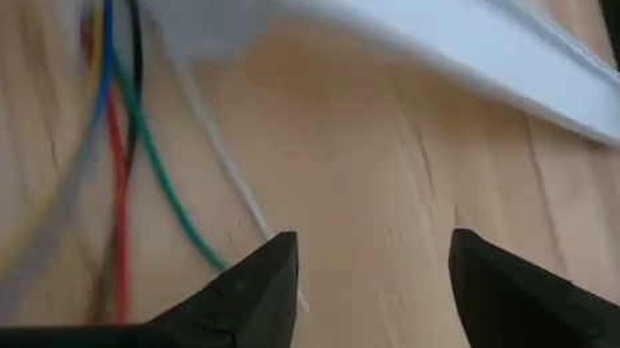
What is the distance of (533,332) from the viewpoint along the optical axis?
0.068 m

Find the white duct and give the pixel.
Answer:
(439, 7)

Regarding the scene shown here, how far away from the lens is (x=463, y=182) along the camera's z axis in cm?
19.5

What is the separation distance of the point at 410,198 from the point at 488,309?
9.5 centimetres

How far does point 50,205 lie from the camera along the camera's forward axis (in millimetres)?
113

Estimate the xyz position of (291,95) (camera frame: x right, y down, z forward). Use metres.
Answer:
(-0.007, -0.028, 0.156)

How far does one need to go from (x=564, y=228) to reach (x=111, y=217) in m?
0.225

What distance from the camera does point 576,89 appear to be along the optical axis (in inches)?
9.18

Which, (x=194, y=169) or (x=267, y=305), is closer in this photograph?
(x=267, y=305)

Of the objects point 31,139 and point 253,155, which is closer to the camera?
point 31,139

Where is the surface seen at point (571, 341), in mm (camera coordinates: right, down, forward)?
(37, 24, 59)

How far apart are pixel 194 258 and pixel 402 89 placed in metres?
0.112

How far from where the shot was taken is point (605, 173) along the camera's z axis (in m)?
0.268

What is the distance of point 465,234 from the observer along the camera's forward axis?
10.0 centimetres

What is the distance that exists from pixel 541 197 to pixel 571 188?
0.106 feet

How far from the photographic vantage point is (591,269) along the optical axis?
0.238 meters

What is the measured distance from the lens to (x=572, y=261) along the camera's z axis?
22.9 centimetres

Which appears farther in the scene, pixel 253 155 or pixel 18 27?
pixel 253 155
